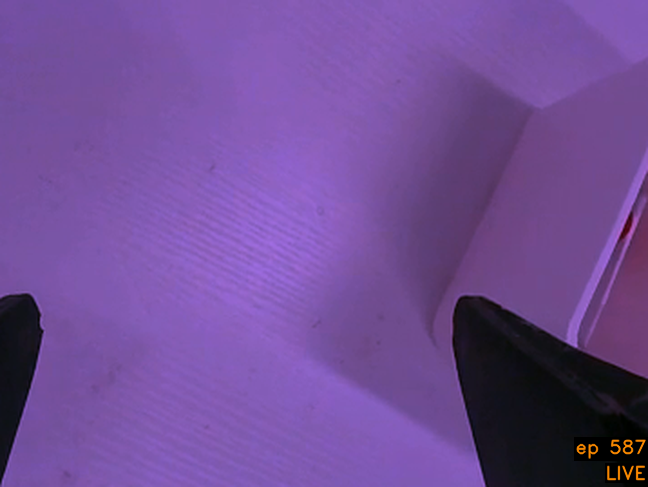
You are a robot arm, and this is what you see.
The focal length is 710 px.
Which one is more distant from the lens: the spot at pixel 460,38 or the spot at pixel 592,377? the spot at pixel 460,38
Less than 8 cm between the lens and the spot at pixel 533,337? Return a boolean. false
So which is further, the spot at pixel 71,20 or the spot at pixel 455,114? the spot at pixel 455,114
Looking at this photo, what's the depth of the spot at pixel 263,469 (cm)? approx. 27 cm
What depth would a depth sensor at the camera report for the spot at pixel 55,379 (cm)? approx. 24 cm
